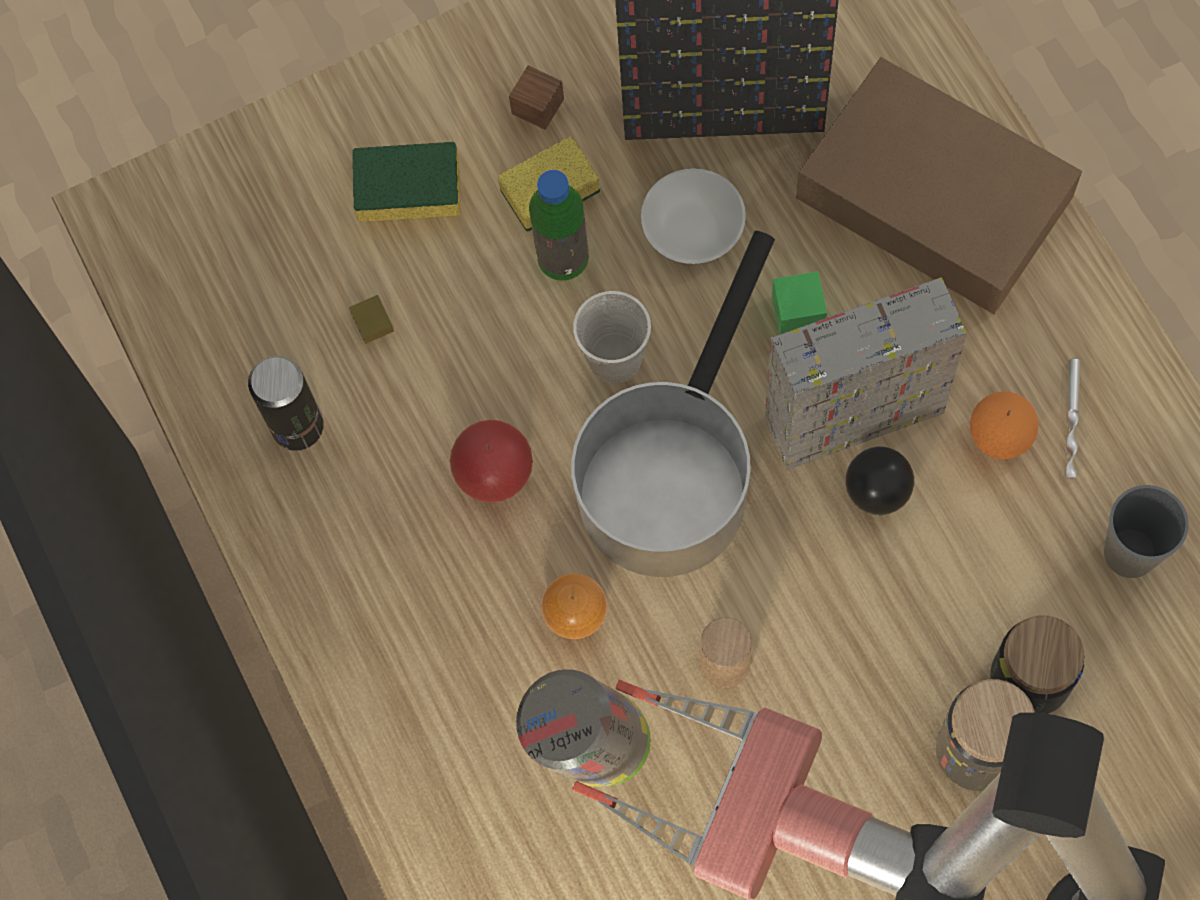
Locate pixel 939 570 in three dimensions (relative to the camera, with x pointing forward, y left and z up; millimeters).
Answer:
(2245, -330, -117)

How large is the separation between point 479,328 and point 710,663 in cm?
44.2

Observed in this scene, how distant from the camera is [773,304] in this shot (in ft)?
7.687

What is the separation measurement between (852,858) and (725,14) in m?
0.818

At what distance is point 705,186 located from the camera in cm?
237.5

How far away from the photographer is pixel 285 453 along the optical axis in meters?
2.313

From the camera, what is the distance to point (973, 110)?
233.7 cm

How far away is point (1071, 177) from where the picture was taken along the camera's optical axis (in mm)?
2308

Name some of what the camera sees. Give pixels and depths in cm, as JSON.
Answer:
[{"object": "pot", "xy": [669, 458], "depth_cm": 229.0}, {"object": "sponge", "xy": [529, 170], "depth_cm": 236.7}]

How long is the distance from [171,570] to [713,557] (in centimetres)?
75.5

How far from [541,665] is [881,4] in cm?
79.8

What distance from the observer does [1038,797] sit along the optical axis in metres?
1.601

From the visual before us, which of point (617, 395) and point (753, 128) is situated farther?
point (753, 128)

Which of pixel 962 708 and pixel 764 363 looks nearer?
pixel 962 708

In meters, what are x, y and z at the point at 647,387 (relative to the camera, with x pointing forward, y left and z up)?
(2.222, -0.046, 0.060)

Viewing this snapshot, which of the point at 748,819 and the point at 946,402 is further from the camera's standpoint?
the point at 946,402

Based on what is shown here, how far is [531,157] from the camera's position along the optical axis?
2374mm

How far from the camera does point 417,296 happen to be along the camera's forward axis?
2363 mm
